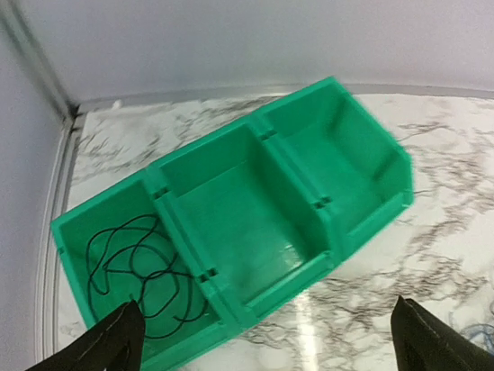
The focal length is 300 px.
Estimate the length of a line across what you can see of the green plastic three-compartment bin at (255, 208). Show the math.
Actual size ≈ 18.1 cm
Edges: (191, 143), (284, 303)
Size in the image = √((284 - 191)² + (303 - 143)²) = 185 px
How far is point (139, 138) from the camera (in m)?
0.395
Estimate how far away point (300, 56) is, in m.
0.424
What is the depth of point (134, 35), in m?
0.355
